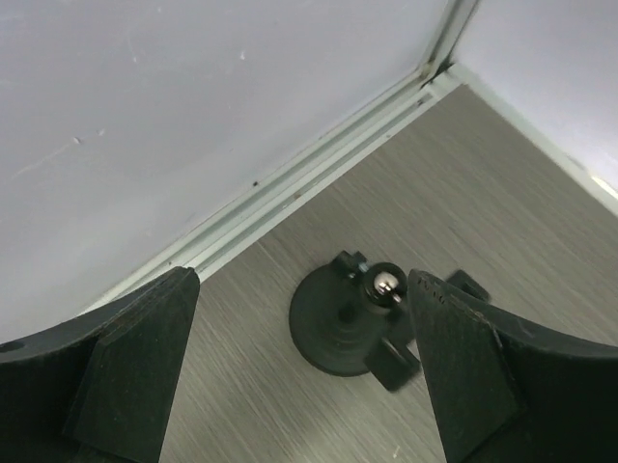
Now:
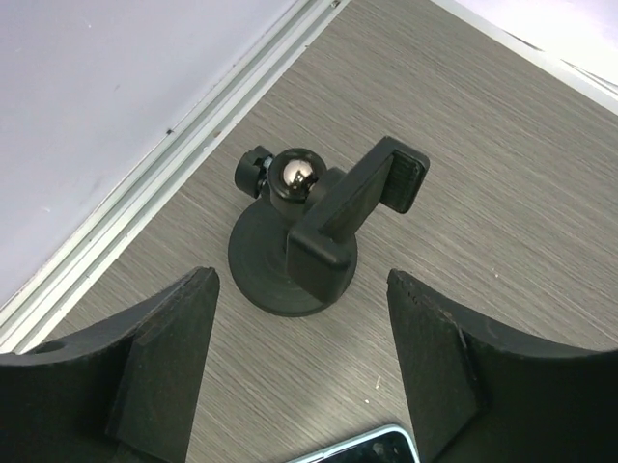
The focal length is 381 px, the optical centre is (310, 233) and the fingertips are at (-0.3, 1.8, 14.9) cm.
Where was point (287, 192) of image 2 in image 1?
[375, 296]
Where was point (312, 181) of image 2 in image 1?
[396, 292]
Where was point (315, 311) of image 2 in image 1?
[353, 374]
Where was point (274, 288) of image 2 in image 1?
[324, 347]
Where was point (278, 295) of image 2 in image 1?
[326, 354]
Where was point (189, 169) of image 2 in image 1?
[268, 223]
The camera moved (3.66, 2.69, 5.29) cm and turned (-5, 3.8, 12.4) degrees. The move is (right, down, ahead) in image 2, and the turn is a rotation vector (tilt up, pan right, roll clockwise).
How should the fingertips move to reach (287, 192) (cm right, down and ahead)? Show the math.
Match in image 1: (375, 296)
Lens distortion: small
Without the rotation = (375, 296) rotated by (5, -3.8, -12.4) degrees = (357, 250)
Parallax in x = 357 - 287 = 70 px
Pixels from centre = 357 - 310 = 47 px
Depth = (focal length * move right - pixels from centre * move ahead) / parallax = (381 * 3.66 - 47 * 5.29) / 70 = (1394.46 - 248.63) / 70 = 1145.83 / 70 = 16.4 cm
Right of the camera = (x - centre x) * depth / focal length = (287 - 310) * 16.4 / 381 = -1.0 cm
Down from the camera = (y - centre y) * depth / focal length = (192 - 233) * 16.4 / 381 = -1.8 cm
Offset = (right, down, depth) - fingertips = (-1.0, -1.8, 16.4) - (-0.3, 1.8, 14.9) = (-0.7, -3.6, 1.5) cm
Between the fingers? no
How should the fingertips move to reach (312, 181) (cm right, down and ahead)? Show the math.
Match in image 1: (396, 292)
Lens distortion: small
Without the rotation = (396, 292) rotated by (5, -3.8, -12.4) degrees = (376, 241)
Parallax in x = 376 - 312 = 64 px
Pixels from centre = 376 - 310 = 66 px
Depth = (focal length * move right - pixels from centre * move ahead) / parallax = (381 * 3.66 - 66 * 5.29) / 64 = (1394.46 - 349.14) / 64 = 1045.32 / 64 = 16.3 cm
Right of the camera = (x - centre x) * depth / focal length = (312 - 310) * 16.3 / 381 = 0.1 cm
Down from the camera = (y - centre y) * depth / focal length = (181 - 233) * 16.3 / 381 = -2.2 cm
Offset = (right, down, depth) - fingertips = (0.1, -2.2, 16.3) - (-0.3, 1.8, 14.9) = (0.4, -4.0, 1.4) cm
Between the fingers? no
